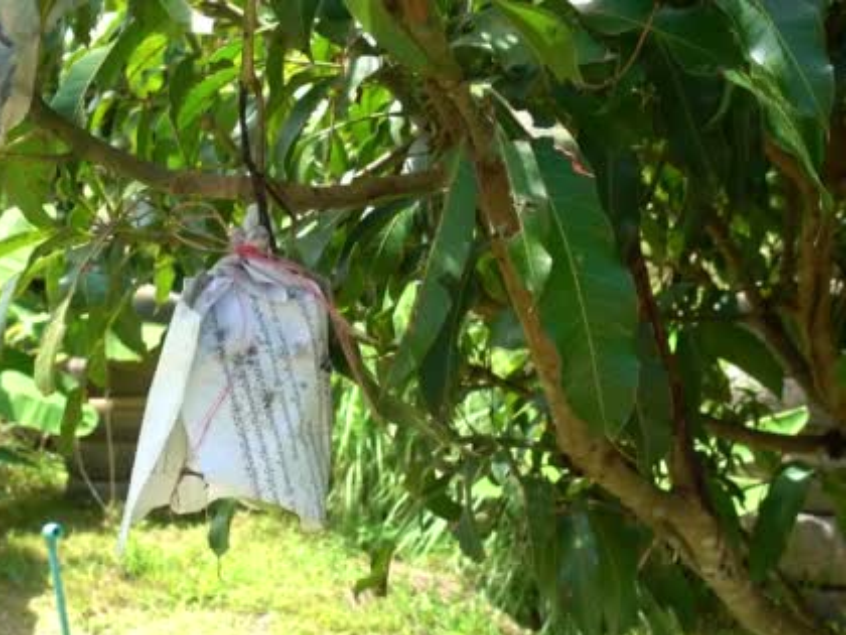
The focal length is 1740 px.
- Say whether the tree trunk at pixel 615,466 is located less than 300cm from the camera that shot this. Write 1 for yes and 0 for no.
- 1
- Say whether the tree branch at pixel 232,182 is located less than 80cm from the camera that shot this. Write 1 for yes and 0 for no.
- 0
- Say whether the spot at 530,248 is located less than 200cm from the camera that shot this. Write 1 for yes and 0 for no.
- 1
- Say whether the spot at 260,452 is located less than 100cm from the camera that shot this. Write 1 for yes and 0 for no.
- 0
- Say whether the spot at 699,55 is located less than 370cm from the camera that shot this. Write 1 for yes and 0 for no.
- 1
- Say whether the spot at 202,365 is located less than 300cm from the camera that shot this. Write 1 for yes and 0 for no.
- 1
